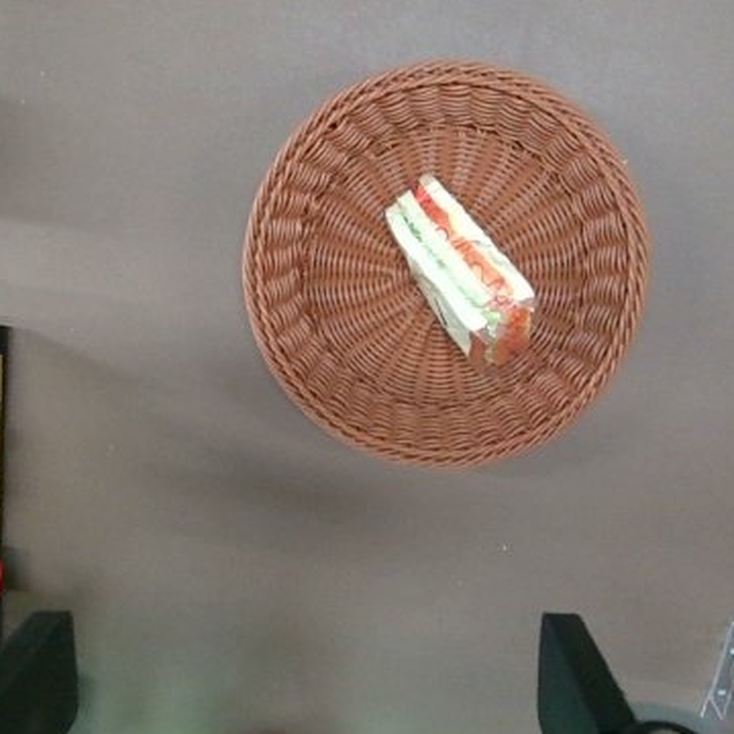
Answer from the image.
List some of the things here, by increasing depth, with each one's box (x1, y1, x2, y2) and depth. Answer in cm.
packaged bread: [385, 175, 536, 369], 51.0 cm
round wicker basket: [243, 61, 648, 467], 62.9 cm

